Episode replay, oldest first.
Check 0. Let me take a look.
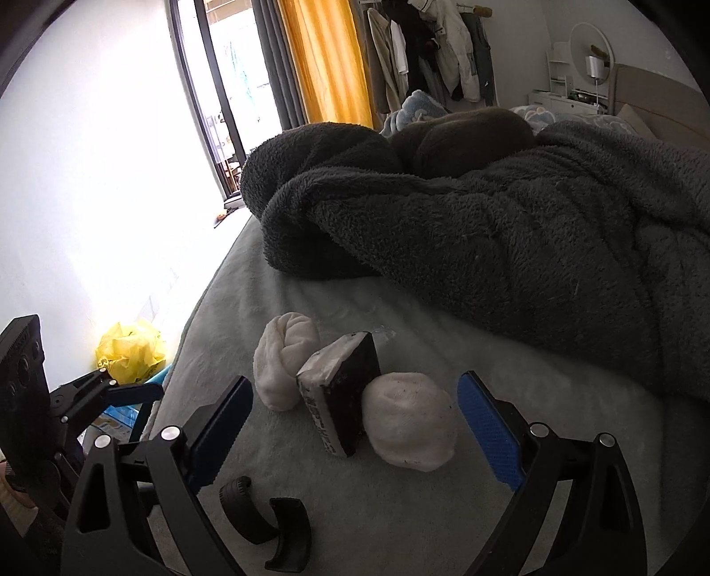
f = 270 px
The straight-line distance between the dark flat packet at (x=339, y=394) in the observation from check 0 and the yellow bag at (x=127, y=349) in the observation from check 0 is 1066 mm.
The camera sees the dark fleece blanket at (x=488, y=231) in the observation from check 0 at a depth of 210 mm.
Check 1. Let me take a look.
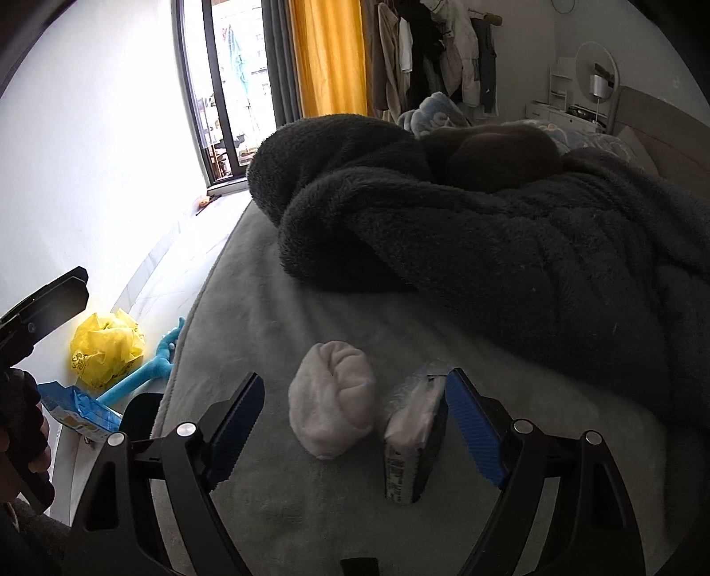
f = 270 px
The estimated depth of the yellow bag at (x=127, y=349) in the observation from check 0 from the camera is 760 mm.
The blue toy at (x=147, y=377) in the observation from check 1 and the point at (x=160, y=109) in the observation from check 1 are 1689 mm apart.
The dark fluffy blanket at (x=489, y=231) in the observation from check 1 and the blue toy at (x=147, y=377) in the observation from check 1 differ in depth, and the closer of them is the dark fluffy blanket.
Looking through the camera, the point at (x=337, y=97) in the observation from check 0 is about 1436 mm away.
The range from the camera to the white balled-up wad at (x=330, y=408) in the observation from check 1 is 144 mm.
